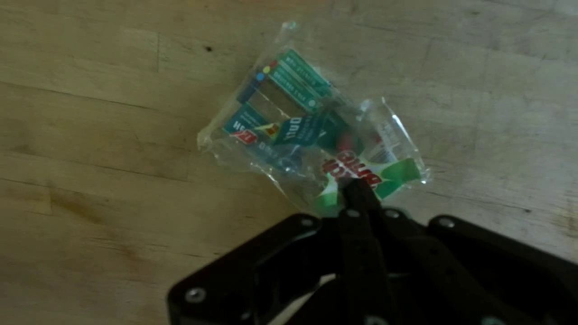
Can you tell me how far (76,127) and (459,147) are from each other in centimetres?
24.9

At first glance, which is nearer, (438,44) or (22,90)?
(438,44)

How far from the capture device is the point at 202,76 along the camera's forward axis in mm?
203

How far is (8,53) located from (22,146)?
6.1 centimetres

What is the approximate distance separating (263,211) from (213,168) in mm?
46

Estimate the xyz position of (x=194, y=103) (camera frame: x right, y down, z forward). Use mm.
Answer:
(-61, -38, 209)

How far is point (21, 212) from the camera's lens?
0.25m

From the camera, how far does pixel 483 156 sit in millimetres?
210

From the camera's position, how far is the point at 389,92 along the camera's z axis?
20.0 cm

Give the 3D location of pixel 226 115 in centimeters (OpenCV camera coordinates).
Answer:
(-4.0, -3.0, 20.4)

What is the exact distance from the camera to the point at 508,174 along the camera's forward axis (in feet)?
0.70

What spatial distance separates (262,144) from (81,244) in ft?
0.57

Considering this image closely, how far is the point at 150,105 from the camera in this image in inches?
8.32

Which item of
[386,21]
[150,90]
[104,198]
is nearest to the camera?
[386,21]

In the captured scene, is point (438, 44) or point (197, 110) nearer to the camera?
point (438, 44)

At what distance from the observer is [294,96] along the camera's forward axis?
0.655 feet

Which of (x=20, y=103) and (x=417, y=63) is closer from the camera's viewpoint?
(x=417, y=63)

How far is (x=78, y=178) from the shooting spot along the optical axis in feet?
0.77

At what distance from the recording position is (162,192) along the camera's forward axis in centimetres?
23.3

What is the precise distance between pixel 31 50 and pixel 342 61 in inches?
7.49

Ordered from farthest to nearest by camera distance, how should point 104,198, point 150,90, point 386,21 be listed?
point 104,198, point 150,90, point 386,21

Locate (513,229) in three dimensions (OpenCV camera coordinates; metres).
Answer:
(0.152, 0.045, 0.226)

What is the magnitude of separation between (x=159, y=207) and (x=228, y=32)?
0.13 metres
